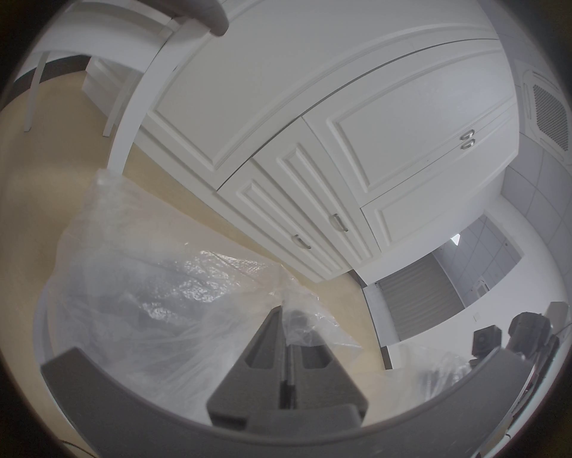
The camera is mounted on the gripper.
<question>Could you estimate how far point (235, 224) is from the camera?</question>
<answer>61 centimeters</answer>
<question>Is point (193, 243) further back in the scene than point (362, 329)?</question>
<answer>No</answer>
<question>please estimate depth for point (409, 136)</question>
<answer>38 centimeters</answer>
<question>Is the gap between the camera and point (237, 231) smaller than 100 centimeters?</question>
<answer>Yes</answer>
